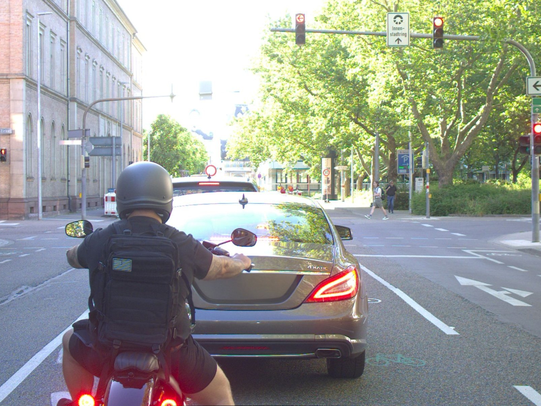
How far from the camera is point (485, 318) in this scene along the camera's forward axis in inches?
528

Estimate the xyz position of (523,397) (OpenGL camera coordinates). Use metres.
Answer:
(1.85, -1.41, -8.50)

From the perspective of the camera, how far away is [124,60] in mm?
78900

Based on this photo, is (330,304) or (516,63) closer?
(330,304)

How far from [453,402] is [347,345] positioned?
3.09 ft

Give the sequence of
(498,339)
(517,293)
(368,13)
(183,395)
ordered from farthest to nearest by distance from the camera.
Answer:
(368,13)
(517,293)
(498,339)
(183,395)

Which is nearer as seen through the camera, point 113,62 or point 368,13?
point 368,13

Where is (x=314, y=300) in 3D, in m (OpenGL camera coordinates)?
(0.31, -0.67, -8.00)

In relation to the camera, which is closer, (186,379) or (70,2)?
(186,379)

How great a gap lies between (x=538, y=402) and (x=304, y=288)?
188 centimetres

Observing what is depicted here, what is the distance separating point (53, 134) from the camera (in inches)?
2111

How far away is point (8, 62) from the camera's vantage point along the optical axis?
48.1 m

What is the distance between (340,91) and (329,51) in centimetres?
324

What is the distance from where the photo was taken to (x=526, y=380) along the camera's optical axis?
9.21 metres

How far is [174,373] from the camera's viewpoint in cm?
486

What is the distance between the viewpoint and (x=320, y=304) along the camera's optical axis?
7.99 meters

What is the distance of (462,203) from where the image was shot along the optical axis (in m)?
54.7

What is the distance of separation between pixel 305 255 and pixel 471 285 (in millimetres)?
10225

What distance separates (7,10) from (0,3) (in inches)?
15.9

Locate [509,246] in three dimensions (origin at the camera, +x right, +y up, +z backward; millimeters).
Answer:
(6061, -1098, -29480)

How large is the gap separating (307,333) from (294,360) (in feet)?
0.83

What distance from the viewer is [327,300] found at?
25.9 feet

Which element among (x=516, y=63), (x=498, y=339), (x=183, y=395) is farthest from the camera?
(x=516, y=63)
